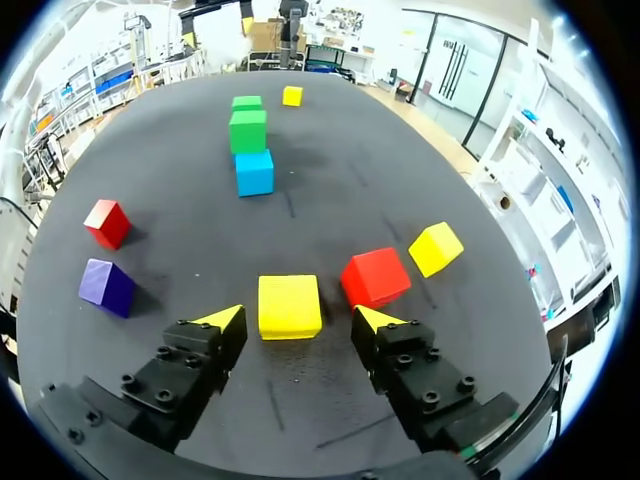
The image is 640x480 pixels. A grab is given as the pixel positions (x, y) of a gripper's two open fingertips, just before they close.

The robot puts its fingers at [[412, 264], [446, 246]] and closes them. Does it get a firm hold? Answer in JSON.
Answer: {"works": true}

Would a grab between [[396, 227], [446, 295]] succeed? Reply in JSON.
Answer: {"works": true}

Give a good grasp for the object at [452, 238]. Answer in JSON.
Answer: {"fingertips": [[394, 243], [458, 258]]}

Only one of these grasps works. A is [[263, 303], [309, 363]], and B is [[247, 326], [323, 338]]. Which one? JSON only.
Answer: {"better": "B", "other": "finger_hits_object"}

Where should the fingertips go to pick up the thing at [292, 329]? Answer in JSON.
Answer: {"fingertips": [[243, 312], [330, 313]]}

